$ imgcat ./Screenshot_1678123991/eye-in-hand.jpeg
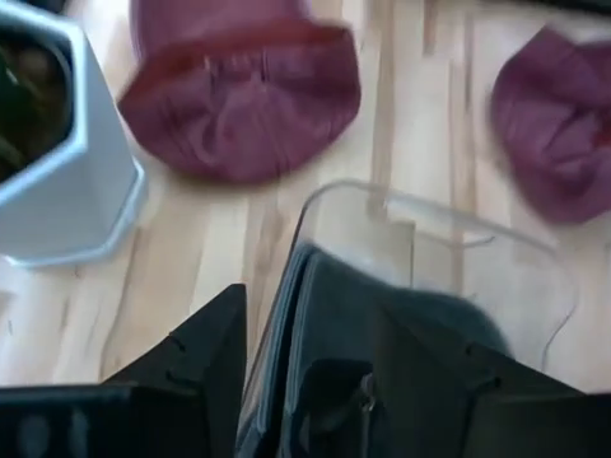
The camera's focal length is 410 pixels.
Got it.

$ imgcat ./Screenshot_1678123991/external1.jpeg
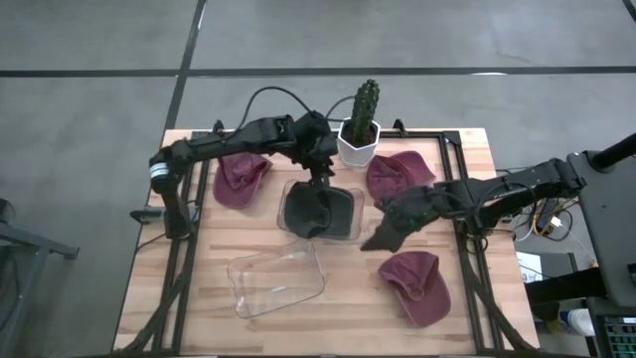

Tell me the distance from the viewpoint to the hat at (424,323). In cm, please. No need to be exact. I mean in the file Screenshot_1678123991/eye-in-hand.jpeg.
9 cm
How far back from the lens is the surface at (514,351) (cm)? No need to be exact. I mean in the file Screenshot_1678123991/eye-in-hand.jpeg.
36 cm
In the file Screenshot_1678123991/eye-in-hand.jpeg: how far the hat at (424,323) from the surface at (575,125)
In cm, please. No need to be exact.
42 cm
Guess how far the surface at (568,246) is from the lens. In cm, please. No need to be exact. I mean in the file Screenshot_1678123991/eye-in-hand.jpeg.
40 cm
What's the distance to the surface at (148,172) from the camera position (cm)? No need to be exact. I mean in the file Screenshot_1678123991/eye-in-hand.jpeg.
37 cm
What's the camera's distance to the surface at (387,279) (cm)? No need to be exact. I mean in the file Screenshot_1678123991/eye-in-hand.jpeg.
37 cm
